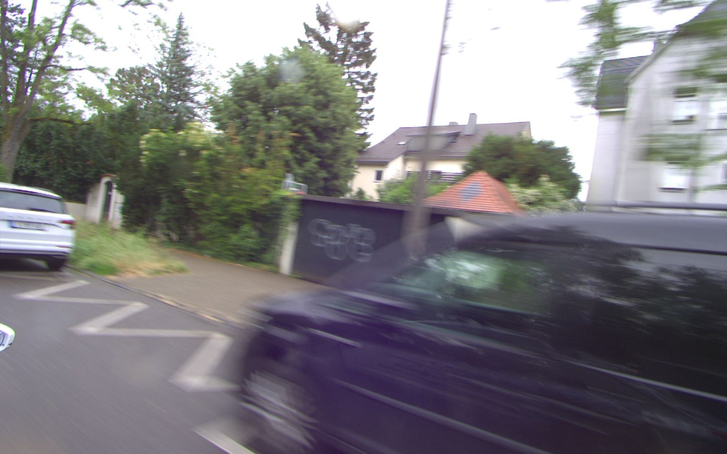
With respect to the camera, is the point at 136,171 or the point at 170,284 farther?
the point at 136,171

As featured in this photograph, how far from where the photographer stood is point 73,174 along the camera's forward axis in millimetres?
17892

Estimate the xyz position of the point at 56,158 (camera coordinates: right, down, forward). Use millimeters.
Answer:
(-14577, -3597, 17661)

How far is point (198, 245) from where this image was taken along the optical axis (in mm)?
14381

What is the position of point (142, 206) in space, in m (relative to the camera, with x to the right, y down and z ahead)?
(-9.21, -1.24, 15.45)

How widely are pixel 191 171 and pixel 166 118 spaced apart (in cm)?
1331

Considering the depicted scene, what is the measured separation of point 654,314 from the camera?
5.01ft

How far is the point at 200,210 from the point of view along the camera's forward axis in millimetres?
12919

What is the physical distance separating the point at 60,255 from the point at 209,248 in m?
5.30

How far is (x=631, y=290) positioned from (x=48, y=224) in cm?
912

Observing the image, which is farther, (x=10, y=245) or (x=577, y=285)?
(x=10, y=245)

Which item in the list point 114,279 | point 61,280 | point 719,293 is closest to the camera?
point 719,293

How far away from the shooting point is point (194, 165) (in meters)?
12.3

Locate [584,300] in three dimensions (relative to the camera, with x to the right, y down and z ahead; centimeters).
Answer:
(99, 28, 170)

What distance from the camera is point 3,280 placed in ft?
21.0

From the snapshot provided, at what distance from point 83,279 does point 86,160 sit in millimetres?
13899

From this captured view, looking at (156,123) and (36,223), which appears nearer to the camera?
(36,223)

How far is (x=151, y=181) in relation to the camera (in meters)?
15.3

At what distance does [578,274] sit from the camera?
1.74 metres

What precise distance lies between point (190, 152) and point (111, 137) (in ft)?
40.9

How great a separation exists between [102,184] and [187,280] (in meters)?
14.2

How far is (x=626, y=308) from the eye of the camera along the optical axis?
1555mm

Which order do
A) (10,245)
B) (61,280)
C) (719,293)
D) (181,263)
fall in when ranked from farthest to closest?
(181,263), (61,280), (10,245), (719,293)
